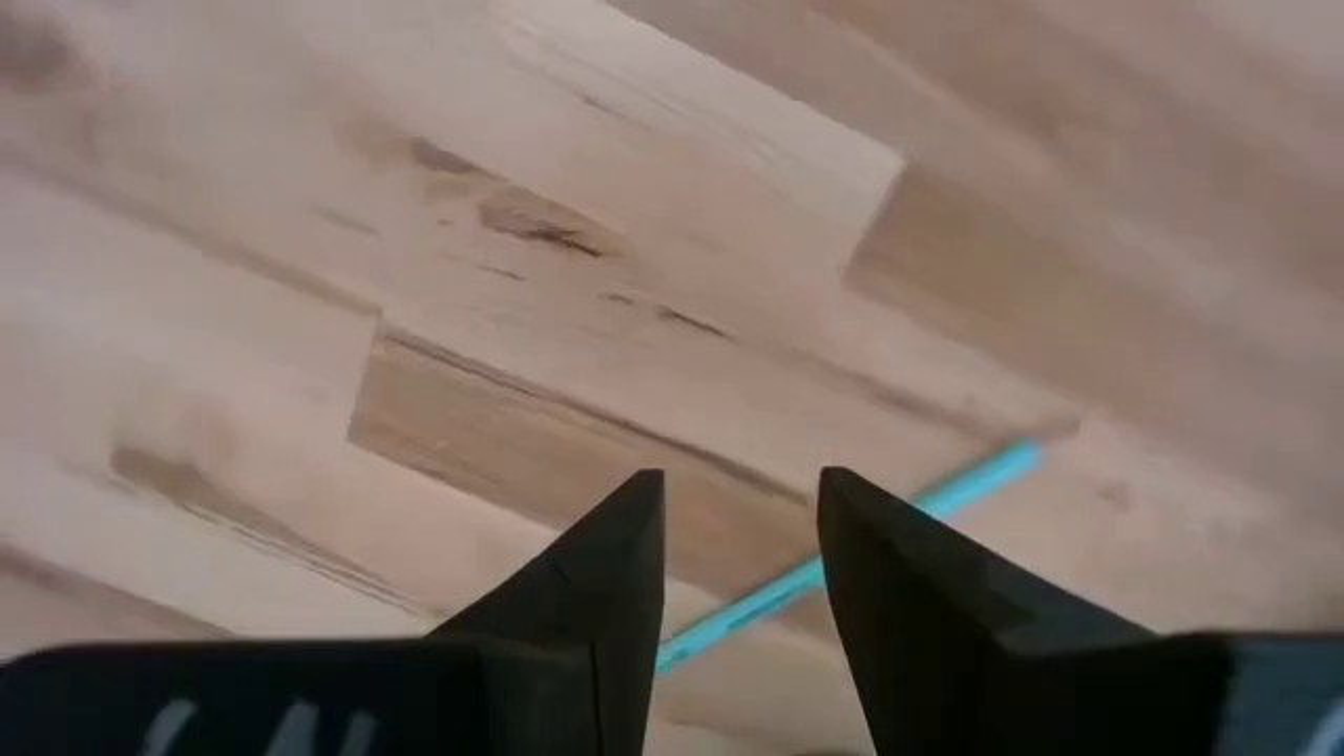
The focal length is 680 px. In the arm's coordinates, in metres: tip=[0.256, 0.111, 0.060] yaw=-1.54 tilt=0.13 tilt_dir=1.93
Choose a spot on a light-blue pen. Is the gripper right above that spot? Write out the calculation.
Light-blue pen: pixel (782, 591)
Going straight down, the gripper lands at: (763, 331)
Error right in the image ≈ 0.009 m
Error up in the image ≈ -0.085 m
Image right, in the arm's axes = (cos(yaw), sin(yaw)) = (cos(-1.54), sin(-1.54)) = (0.031, -1.000)
Image up, in the arm's axes = (-sin(yaw), cos(yaw)) = (1.000, 0.031)
Move = error right × image right + error up × image up = 0.009 × (0.031, -1.000) + (-0.085) × (1.000, 0.031) = (-0.085, -0.012) m
Goal = tip + move = (0.256, 0.111) + (-0.085, -0.012) = (0.171, 0.099) m
Length of the move = √((-0.085)² + (-0.012)²) = 0.086 m
Lined up (within 0.02 m)? 0.086 ≥ 0.02, so no
